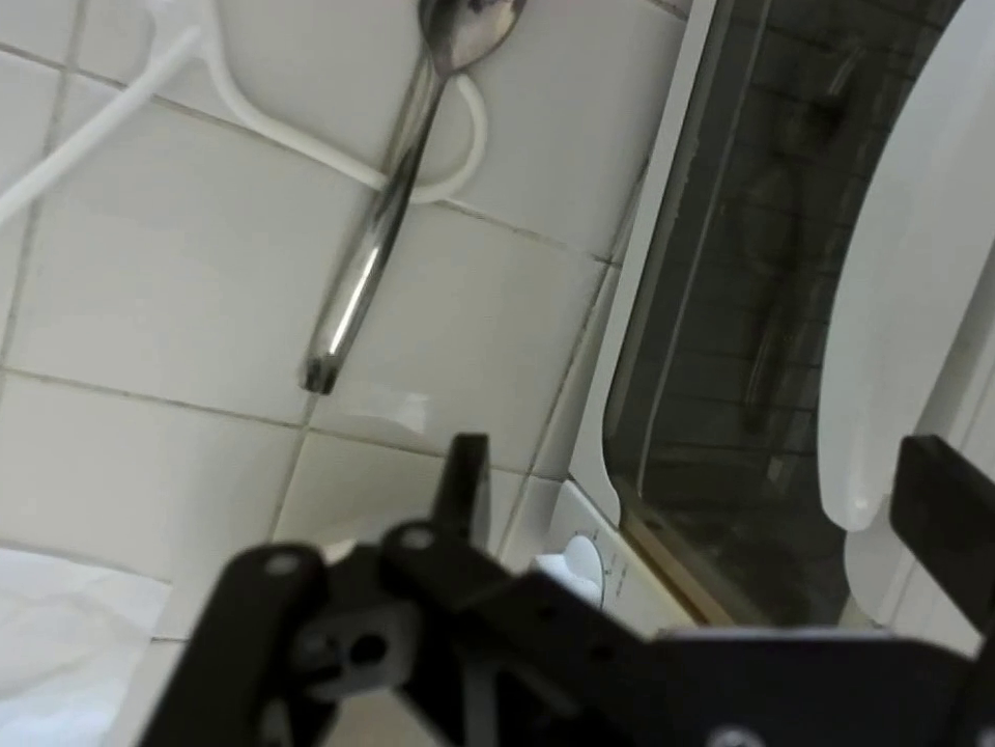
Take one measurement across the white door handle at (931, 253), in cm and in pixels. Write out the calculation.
Physical span ≈ 2.8 cm
Opposite edges: (857, 224), (980, 272)
Span in the image = √((980 - 857)² + (272 - 224)²) = 132 px
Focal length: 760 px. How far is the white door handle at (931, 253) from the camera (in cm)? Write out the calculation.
Depth = focal length × physical span / span in the image = 760 × 2.8 / 132 = 16.1 cm
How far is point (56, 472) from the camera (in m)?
0.301
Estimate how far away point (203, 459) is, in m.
0.321
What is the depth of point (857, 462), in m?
0.184
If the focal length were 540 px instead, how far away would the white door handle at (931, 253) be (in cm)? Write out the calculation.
Depth = focal length × physical span / span in the image = 540 × 2.8 / 132 = 11.5 cm
